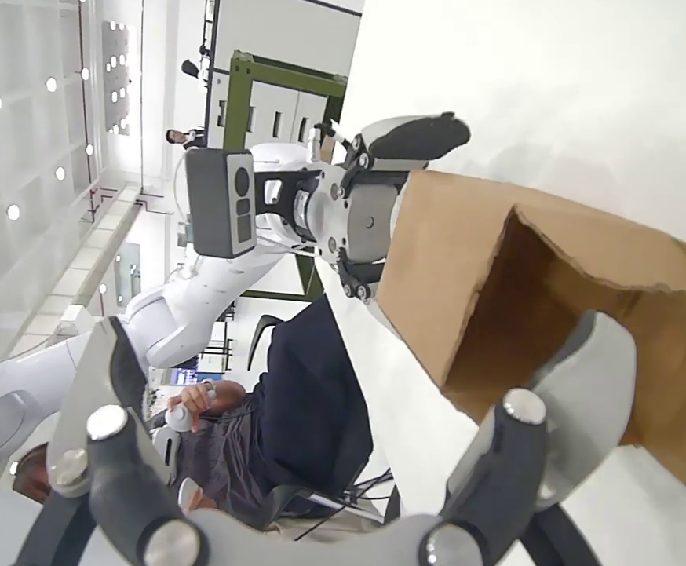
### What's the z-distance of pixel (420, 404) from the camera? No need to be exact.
0.3 meters

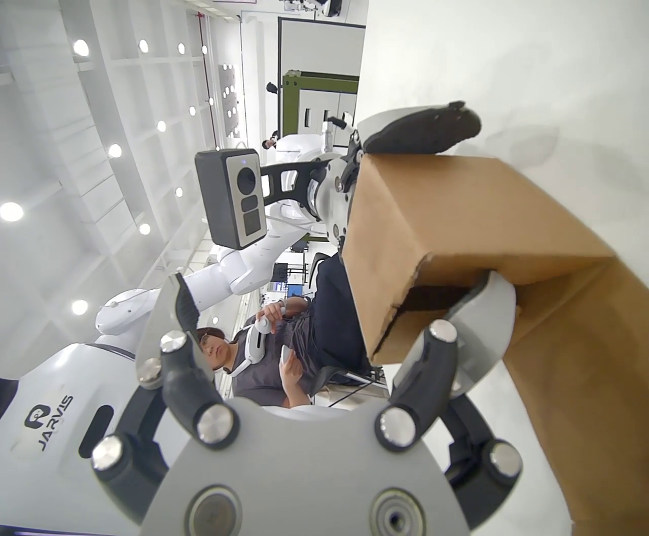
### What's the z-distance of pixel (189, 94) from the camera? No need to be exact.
5.8 meters

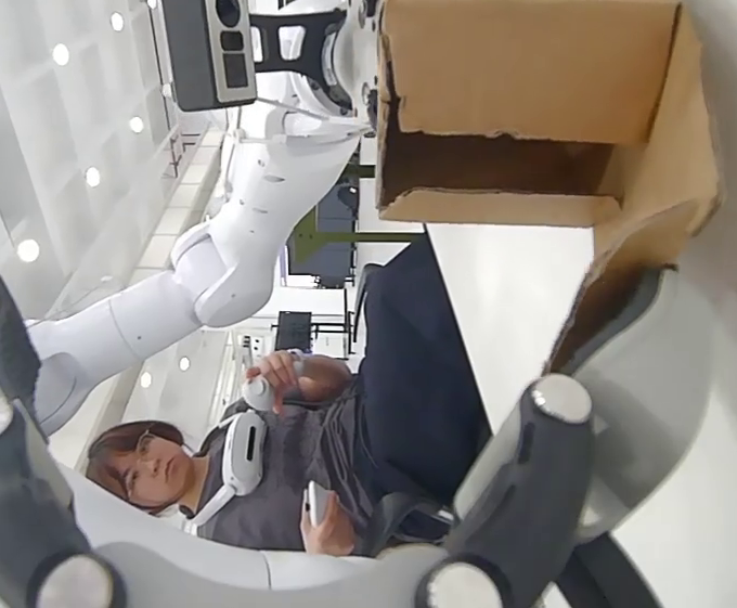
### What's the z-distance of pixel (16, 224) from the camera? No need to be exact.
5.1 meters

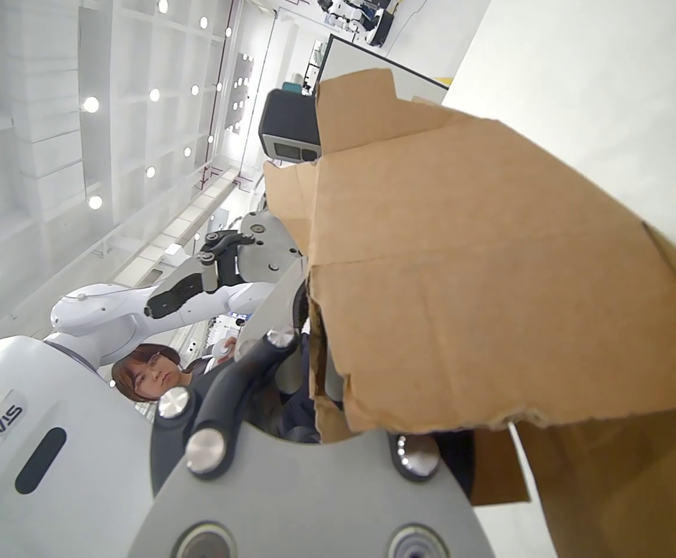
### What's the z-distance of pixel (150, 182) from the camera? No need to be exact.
5.4 meters

